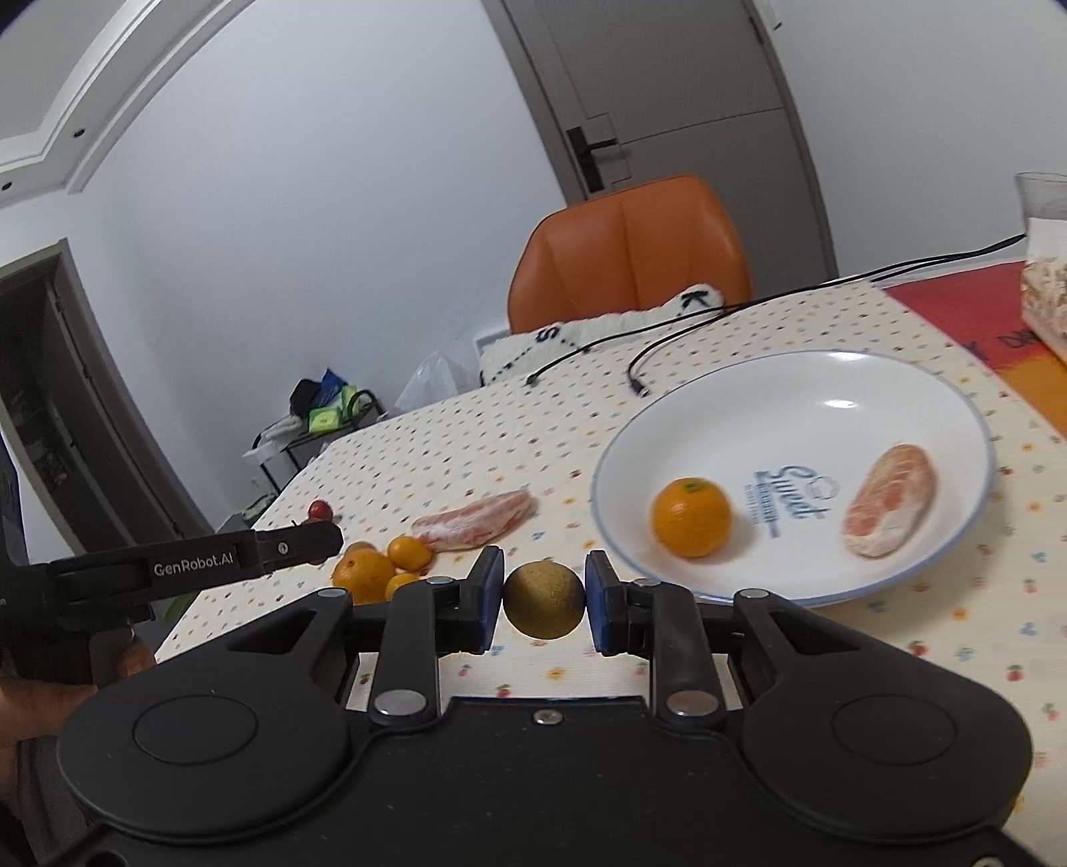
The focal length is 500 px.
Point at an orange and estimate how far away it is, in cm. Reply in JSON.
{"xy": [691, 510], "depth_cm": 21.3}
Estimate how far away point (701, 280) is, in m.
0.772
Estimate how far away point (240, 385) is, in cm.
204.4
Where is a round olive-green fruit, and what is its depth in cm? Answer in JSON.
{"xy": [542, 594], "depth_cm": 12.0}
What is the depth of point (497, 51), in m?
1.296
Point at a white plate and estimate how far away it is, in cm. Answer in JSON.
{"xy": [805, 423], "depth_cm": 27.4}
